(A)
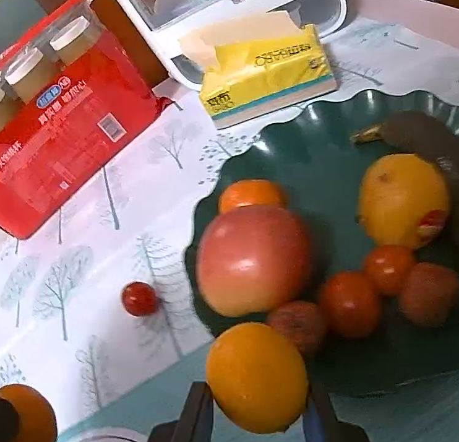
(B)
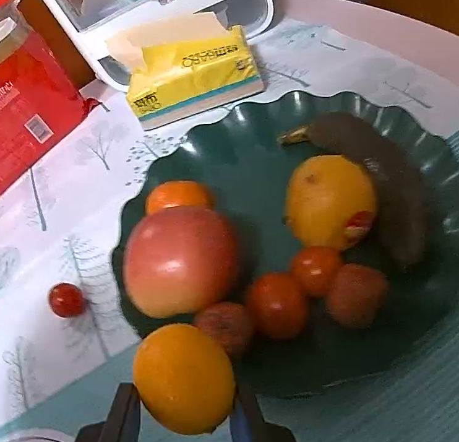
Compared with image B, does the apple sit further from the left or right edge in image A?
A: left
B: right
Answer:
A
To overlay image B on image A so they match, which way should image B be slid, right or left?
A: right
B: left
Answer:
A
